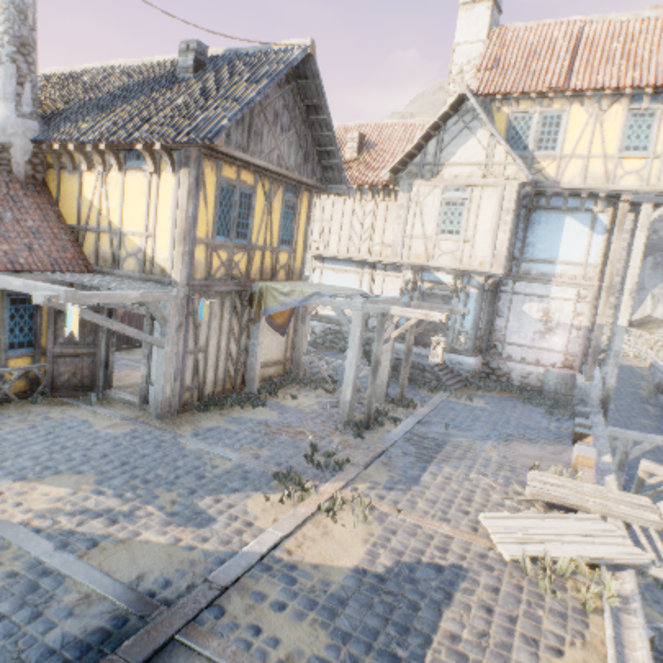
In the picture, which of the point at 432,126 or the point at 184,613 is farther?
the point at 432,126

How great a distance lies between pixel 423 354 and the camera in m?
19.7

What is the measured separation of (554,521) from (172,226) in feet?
29.4

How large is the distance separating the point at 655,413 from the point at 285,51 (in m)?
23.1

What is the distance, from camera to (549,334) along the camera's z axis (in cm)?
1905

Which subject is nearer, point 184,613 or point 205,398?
point 184,613

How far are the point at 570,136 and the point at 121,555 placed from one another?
58.5 ft

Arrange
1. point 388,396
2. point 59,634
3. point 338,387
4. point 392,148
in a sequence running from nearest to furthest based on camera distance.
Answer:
point 59,634 → point 388,396 → point 338,387 → point 392,148

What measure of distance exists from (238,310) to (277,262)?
2083 mm

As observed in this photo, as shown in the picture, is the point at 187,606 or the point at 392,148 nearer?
the point at 187,606

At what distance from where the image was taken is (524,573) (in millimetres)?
7475

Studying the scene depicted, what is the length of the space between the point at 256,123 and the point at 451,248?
9.38 m

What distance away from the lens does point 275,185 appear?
545 inches

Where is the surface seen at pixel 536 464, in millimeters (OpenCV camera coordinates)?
(4141, 2725, 11361)

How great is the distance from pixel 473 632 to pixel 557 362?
571 inches

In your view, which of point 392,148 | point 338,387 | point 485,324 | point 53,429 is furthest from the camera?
point 392,148

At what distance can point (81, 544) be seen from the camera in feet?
20.8

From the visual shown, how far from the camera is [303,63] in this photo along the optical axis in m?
12.9

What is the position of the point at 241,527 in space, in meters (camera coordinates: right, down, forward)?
(-1.31, 2.80, 7.39)

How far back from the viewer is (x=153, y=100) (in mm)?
11811

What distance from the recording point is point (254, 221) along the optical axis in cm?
1319

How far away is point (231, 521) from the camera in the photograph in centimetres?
752

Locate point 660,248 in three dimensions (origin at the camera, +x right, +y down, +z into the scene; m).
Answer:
(29.57, -7.65, 51.41)
